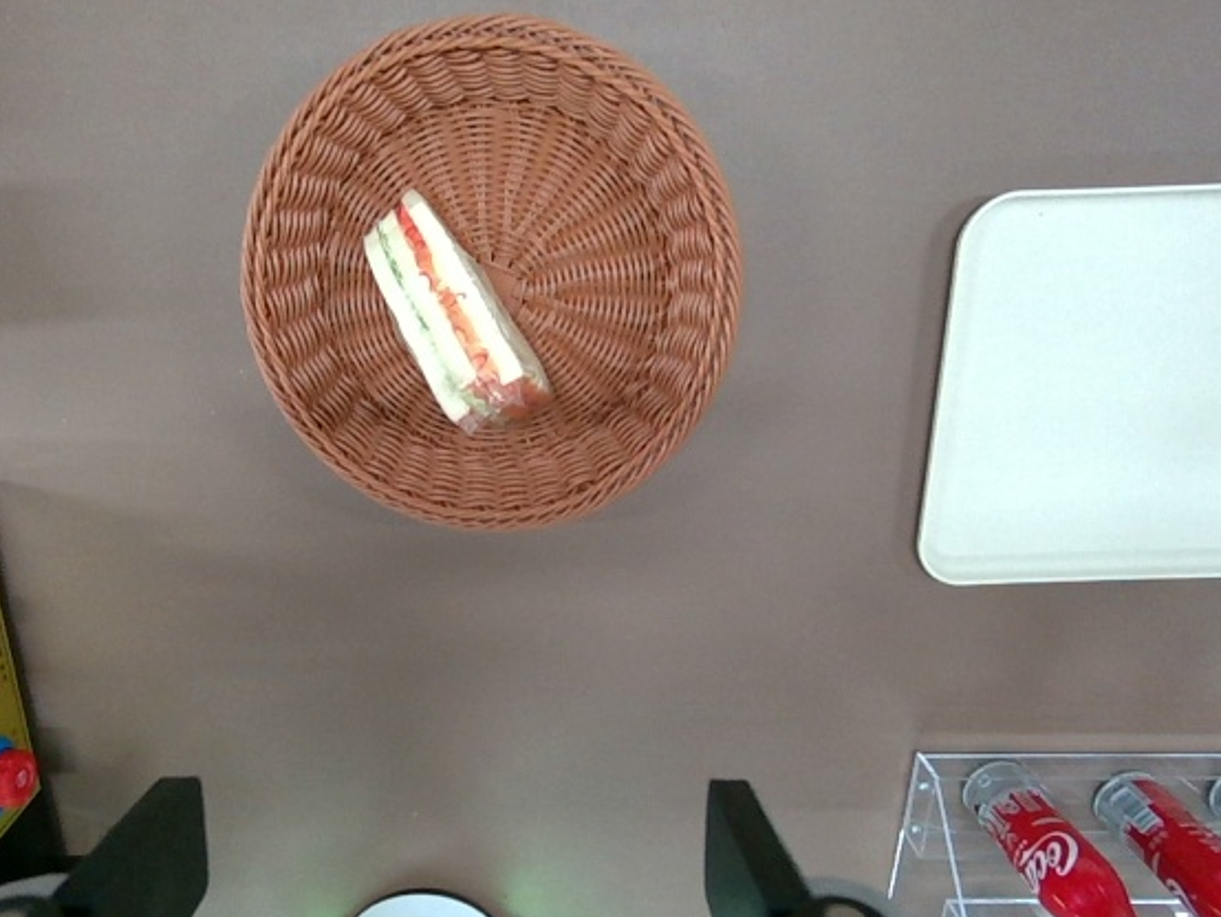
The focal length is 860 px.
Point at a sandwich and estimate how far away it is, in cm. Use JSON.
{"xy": [455, 314], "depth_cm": 46.3}
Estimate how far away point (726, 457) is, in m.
0.589
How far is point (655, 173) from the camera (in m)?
0.501
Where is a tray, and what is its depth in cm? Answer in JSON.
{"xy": [1094, 386], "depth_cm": 56.9}
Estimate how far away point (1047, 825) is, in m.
0.600
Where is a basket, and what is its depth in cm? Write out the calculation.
Pixel: (651, 397)
Edges: (241, 272), (739, 272)
Size in pixels = 739 − 241 = 498 px
Real size ≈ 28.9 cm
Distance from the camera = focal length × real size ÷ size in pixels = 860 × 28.9 ÷ 498 = 49.9 cm
